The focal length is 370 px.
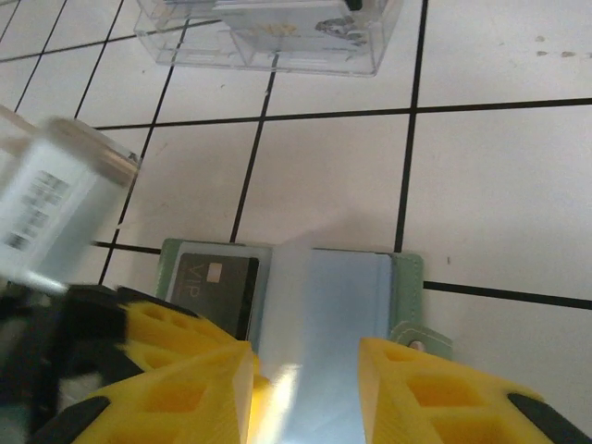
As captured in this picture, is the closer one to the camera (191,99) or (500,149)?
(500,149)

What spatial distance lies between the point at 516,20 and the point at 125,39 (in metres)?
0.326

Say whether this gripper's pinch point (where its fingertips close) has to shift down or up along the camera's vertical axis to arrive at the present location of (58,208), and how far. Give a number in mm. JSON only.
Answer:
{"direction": "up", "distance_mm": 39}

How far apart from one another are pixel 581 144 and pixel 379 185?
0.315ft

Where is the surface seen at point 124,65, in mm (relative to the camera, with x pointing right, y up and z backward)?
(-156, 147, -331)

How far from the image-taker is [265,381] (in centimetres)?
14.6

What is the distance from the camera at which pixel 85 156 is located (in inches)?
3.73

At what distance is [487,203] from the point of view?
17.9 cm

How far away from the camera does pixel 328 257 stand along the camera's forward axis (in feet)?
0.619

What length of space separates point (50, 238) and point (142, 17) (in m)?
0.330

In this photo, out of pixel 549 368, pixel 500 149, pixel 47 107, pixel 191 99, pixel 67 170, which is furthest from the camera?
pixel 47 107

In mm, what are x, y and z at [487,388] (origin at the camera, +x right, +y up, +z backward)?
(34, -29, -64)

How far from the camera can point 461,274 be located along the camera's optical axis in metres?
0.173

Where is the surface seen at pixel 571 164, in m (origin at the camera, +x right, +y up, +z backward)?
(0.130, 0.029, -0.171)

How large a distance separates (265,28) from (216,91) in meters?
0.066

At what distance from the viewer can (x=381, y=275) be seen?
0.177 meters

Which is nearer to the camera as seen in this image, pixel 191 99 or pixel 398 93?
pixel 398 93

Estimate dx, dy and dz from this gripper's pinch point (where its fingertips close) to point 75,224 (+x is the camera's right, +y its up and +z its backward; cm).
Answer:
(-6.3, 3.5, -0.7)

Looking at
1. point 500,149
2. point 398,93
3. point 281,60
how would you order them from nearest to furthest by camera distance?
point 500,149 < point 398,93 < point 281,60

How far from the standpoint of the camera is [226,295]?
203 millimetres

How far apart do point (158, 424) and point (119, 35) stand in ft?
1.288

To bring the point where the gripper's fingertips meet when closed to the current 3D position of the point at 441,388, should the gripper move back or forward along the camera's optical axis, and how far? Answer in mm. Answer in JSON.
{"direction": "back", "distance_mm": 23}

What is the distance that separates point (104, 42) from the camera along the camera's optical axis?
1.171 ft

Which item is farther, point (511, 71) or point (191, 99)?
point (191, 99)

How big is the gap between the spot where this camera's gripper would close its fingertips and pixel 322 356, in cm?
8.5

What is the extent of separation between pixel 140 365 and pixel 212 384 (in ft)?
0.185

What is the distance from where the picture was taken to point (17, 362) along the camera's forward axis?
10.2cm
